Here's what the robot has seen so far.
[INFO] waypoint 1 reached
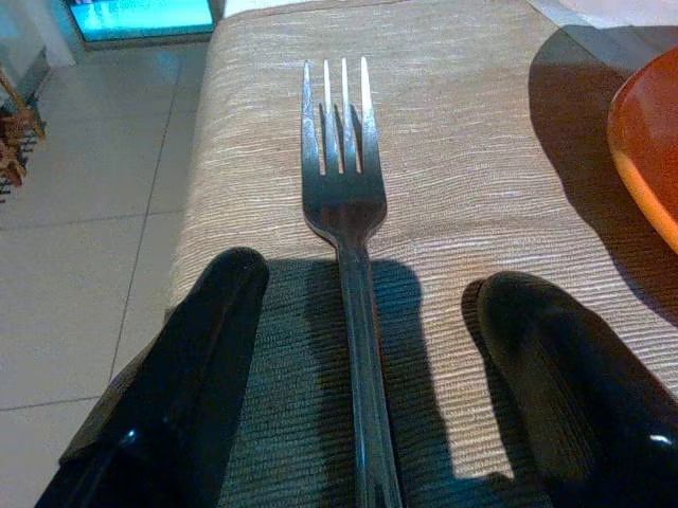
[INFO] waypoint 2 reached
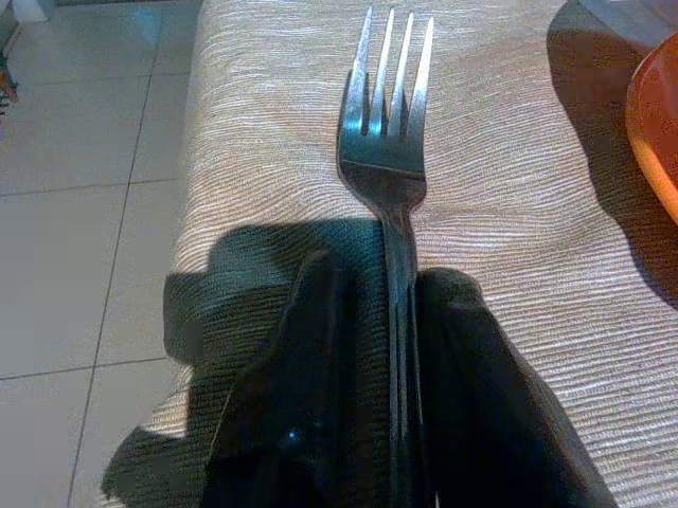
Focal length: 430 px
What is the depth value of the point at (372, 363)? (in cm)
9.3 centimeters.

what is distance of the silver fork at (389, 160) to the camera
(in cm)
13.5 centimeters.

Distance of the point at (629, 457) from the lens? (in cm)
8.0 centimeters.

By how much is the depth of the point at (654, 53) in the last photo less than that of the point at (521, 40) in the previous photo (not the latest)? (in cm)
5.7 centimeters.

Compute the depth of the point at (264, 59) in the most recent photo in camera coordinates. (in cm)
16.3 centimeters.

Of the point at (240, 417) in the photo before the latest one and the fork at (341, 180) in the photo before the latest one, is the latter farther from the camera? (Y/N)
Y.

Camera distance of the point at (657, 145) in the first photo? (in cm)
12.3 centimeters.

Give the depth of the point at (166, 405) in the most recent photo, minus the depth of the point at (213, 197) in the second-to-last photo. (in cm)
-4.2 centimeters.

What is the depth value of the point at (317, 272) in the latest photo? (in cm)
9.0 centimeters.

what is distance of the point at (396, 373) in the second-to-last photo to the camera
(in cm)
9.4 centimeters.

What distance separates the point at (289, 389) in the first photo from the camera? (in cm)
9.3 centimeters.

